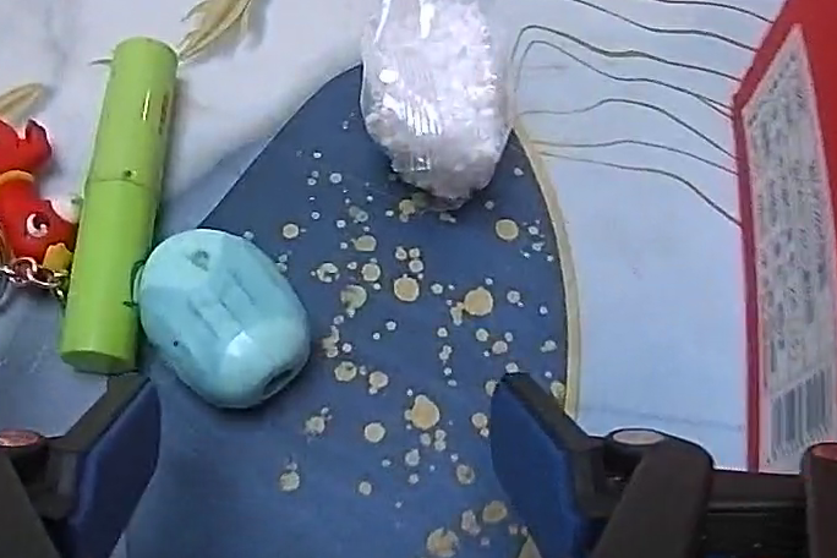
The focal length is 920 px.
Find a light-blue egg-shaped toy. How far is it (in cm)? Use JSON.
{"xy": [222, 317], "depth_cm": 18.2}
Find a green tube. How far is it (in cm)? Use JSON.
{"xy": [133, 129], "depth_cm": 20.9}
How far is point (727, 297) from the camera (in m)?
0.206
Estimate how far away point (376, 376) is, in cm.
19.7
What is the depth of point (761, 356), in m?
0.190
